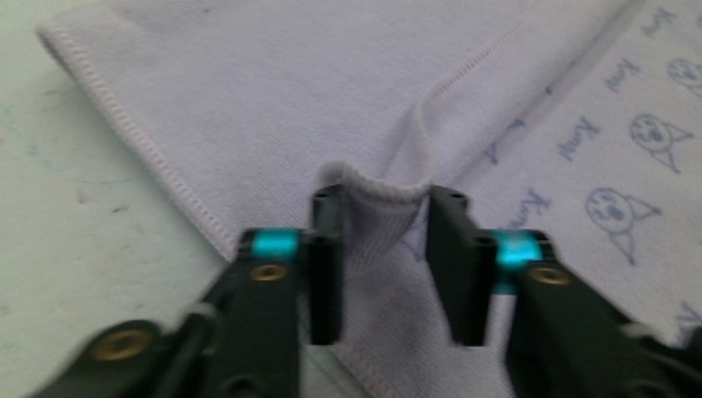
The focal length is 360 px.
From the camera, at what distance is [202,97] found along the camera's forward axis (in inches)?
5.45

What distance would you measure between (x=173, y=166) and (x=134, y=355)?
0.070 m

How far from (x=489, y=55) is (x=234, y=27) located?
0.121m

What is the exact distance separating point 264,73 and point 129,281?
9.6 centimetres

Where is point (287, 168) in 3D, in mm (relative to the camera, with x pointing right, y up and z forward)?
(-22, 11, 126)

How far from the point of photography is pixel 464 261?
0.078m

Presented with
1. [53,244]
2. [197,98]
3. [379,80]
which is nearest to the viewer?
[53,244]

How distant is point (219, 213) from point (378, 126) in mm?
74

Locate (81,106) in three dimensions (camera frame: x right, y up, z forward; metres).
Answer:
(-0.107, 0.037, 0.141)

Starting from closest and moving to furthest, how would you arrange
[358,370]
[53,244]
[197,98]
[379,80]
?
[358,370] → [53,244] → [197,98] → [379,80]

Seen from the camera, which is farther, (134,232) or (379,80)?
(379,80)

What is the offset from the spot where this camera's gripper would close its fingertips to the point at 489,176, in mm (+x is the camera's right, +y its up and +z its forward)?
(44, 16, 26)

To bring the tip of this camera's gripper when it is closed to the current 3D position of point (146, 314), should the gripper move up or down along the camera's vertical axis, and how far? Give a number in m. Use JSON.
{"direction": "down", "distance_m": 0.028}

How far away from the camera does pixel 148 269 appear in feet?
0.377

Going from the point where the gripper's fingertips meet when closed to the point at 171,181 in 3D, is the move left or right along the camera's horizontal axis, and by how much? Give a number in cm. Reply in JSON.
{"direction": "left", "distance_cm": 6.5}

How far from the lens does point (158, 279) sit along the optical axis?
0.114m

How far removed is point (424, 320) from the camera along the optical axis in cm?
9.9

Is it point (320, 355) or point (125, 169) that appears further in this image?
point (125, 169)

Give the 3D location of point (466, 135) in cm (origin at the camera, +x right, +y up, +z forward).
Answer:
(4.5, 2.5, 14.0)

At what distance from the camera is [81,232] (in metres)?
0.119

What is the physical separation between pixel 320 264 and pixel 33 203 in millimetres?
114

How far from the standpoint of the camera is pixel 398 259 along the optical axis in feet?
0.382

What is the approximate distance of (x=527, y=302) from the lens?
0.066 meters

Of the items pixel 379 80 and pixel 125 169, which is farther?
pixel 379 80

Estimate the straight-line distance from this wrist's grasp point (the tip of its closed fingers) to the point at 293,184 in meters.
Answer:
0.032

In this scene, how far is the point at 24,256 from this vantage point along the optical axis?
0.114 metres

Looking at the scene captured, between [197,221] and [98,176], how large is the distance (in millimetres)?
52
